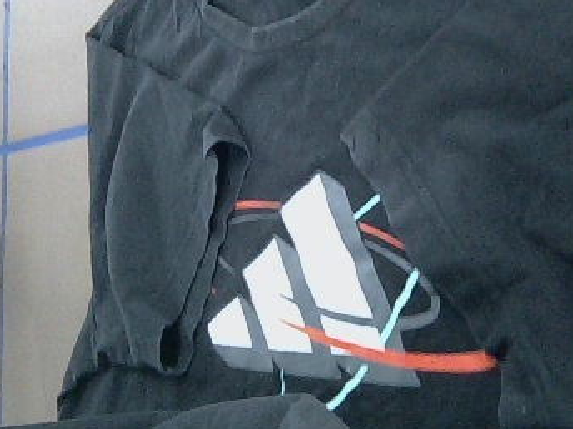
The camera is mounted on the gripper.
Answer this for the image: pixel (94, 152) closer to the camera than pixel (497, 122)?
No.
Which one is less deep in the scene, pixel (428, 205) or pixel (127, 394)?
The closer one is pixel (428, 205).
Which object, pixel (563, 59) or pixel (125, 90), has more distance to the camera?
pixel (125, 90)
